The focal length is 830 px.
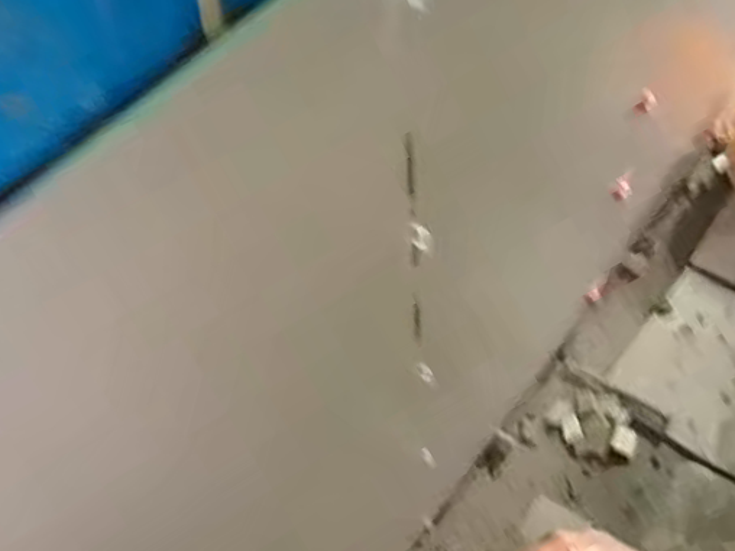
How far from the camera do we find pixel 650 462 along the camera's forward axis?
156.8cm

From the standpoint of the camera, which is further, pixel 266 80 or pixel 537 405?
pixel 537 405

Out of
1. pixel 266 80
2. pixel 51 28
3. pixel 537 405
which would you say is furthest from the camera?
pixel 537 405

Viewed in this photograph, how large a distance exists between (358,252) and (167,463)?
11.25 inches

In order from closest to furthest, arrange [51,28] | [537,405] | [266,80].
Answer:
1. [51,28]
2. [266,80]
3. [537,405]

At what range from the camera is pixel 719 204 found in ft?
6.394

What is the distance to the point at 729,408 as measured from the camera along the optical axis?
1.634 m

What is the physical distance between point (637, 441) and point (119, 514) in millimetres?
1114

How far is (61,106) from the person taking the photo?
445 mm

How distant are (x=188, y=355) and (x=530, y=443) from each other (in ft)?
3.110

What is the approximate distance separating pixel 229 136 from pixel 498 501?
38.35 inches

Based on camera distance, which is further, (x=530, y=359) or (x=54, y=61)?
(x=530, y=359)

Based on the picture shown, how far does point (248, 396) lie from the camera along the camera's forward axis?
85.8cm

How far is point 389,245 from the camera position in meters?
0.878

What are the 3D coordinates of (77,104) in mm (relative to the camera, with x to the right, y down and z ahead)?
(-149, -87, 451)

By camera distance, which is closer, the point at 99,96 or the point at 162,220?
the point at 99,96

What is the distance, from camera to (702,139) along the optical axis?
194.3 cm

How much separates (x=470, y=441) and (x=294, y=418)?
0.906 meters

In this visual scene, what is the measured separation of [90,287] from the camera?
0.800 metres

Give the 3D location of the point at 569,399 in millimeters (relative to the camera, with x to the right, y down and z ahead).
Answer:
(411, 254, 1640)

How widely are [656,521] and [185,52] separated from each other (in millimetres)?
1333

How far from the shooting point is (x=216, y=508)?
2.694 ft

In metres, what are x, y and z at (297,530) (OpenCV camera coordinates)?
(-0.072, 0.265, 0.846)
